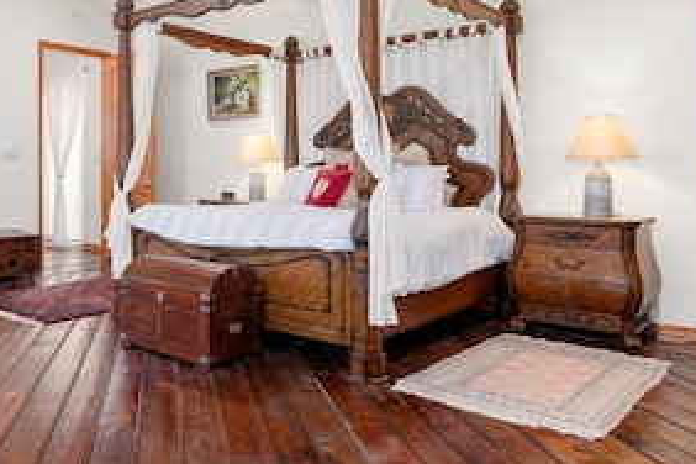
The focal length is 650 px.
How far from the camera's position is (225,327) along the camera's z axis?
338 cm

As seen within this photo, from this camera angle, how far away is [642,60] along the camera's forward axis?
4.76 meters

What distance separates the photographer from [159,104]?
23.2 feet

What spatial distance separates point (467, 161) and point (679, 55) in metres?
1.40

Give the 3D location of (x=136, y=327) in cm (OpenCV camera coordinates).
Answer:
(-117, 52, 348)

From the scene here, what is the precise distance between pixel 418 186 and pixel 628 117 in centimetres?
137

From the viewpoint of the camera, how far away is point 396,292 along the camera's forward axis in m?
3.39

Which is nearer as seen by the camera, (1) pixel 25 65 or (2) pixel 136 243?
(2) pixel 136 243

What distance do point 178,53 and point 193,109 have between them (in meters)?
0.69

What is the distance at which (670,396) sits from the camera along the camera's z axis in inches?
139

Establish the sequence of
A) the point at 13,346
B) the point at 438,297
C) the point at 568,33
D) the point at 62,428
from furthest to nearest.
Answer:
the point at 568,33, the point at 438,297, the point at 13,346, the point at 62,428

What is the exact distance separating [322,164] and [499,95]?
4.77ft

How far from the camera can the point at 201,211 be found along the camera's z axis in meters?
3.94

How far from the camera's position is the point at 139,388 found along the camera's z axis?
9.68 ft

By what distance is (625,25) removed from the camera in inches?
188

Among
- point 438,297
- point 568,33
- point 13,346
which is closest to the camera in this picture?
point 13,346

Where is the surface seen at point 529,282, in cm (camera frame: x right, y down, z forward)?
(103, 28, 456)

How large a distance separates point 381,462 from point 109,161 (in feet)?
18.4

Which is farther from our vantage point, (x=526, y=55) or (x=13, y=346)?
(x=526, y=55)

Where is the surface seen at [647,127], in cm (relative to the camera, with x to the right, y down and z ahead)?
(180, -71, 479)

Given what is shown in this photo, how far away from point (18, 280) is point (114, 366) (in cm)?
276

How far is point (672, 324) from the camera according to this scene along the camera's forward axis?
191 inches

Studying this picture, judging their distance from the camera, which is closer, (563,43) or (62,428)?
(62,428)
